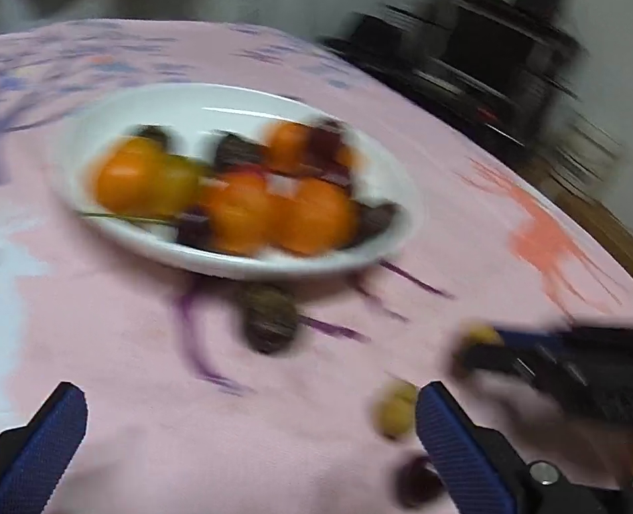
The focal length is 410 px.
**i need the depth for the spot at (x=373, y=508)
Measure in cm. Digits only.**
14.7

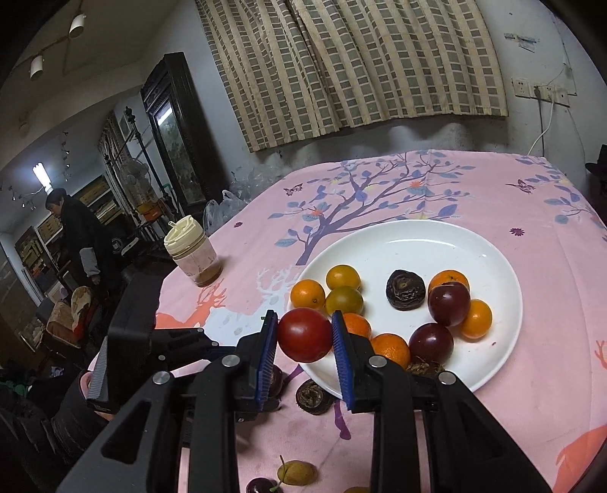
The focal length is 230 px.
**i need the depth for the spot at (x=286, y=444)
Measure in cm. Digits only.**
15.8

